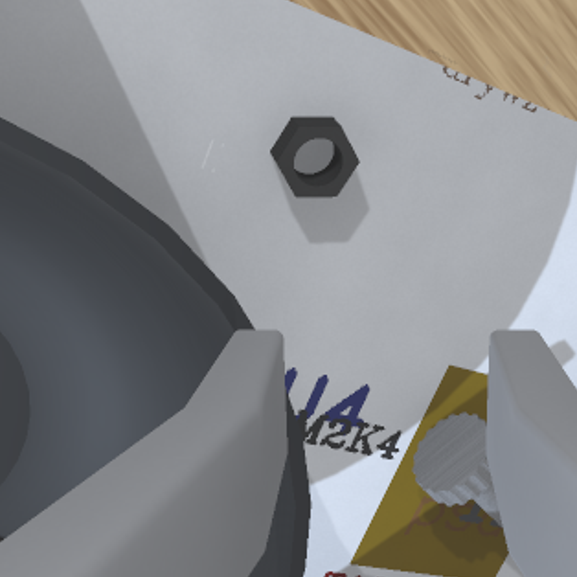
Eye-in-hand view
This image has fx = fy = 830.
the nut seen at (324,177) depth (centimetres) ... 18.3
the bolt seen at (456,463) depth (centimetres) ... 21.2
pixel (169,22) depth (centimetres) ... 16.7
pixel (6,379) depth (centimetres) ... 19.1
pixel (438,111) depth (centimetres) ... 18.6
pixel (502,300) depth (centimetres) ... 21.3
